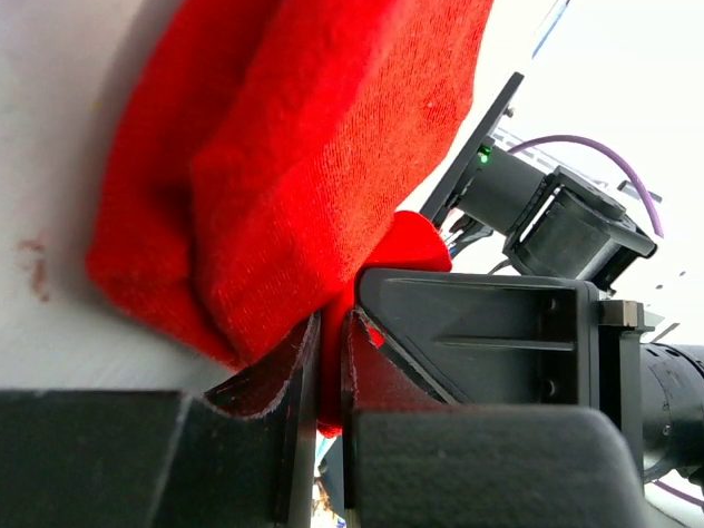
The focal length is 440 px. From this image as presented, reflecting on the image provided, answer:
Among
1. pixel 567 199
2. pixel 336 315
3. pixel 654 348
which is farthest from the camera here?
pixel 567 199

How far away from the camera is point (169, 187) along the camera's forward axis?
88mm

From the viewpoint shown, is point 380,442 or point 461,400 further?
point 461,400

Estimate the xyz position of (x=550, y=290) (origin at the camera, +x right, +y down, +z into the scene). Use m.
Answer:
(0.073, 0.010, 0.160)

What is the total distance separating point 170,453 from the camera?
0.032m

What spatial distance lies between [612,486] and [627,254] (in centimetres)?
35.7

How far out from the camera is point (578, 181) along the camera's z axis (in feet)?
1.137

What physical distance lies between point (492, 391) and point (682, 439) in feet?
0.290

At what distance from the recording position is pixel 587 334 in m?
0.154

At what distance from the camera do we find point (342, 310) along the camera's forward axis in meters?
0.137

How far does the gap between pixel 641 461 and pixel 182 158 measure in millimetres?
174

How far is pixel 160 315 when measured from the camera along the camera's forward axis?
0.098 m

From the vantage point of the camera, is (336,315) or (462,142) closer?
(336,315)

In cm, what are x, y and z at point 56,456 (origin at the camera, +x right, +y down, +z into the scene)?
(-2.2, 1.4, 3.1)

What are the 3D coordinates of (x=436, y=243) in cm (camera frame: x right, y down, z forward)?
(3.1, -0.7, 15.9)

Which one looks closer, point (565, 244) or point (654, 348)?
point (654, 348)

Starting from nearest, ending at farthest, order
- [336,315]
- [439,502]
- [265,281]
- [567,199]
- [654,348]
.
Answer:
[439,502], [265,281], [336,315], [654,348], [567,199]

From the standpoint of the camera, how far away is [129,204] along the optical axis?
8.4 centimetres

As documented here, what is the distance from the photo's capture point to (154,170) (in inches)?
3.36

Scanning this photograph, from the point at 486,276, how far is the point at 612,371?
5.7cm

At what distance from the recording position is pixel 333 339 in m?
0.132

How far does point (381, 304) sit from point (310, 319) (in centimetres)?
3.1
